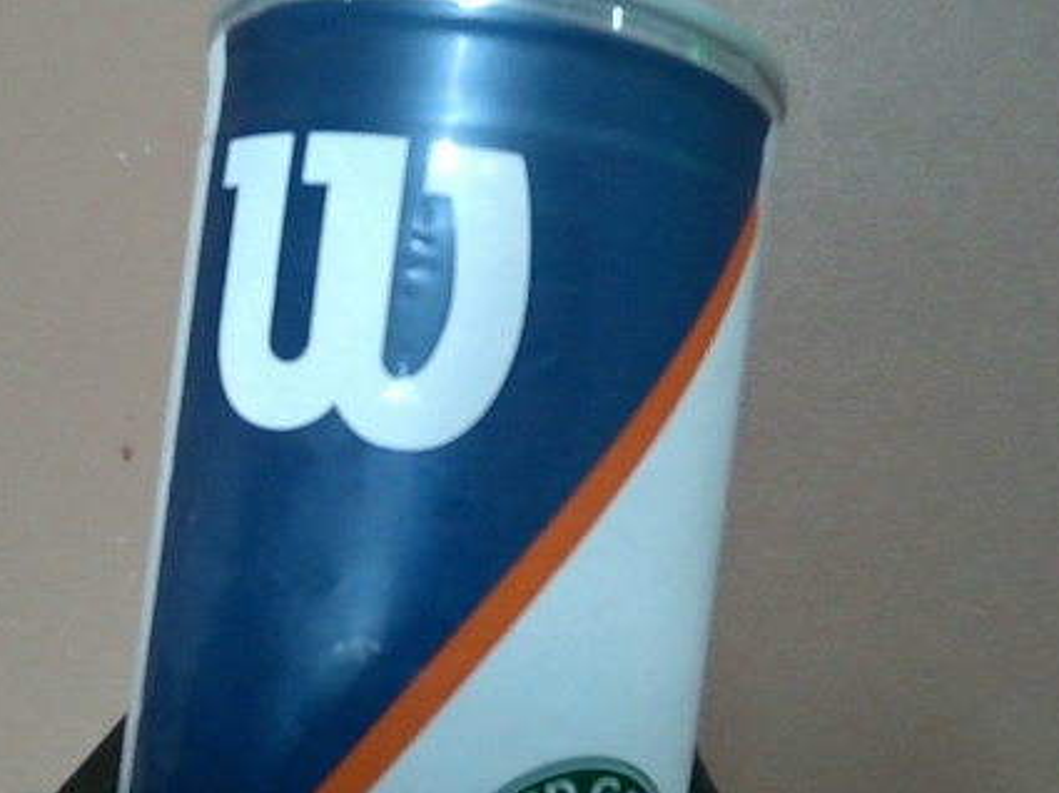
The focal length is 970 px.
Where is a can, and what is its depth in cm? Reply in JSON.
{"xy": [472, 228], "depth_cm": 9.0}
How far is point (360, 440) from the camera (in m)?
0.091
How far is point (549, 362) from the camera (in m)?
0.091
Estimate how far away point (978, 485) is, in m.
0.153
